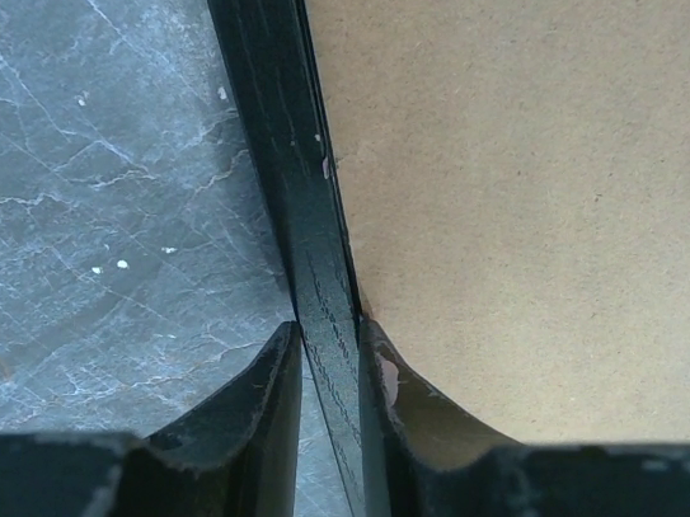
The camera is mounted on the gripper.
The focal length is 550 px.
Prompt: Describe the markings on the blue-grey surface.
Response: It has pale, vein-like lines running across it and a few small white specks.

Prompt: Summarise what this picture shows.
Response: Two dark gripper fingers are positioned on either side of a black strip that borders a plain brown board, with a blue-grey veined surface on the left.

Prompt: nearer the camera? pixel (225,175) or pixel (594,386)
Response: pixel (225,175)

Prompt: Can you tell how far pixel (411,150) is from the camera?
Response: 12 centimeters

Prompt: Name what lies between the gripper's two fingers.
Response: A black strip or frame edge

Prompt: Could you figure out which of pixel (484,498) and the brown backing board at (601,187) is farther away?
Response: the brown backing board at (601,187)

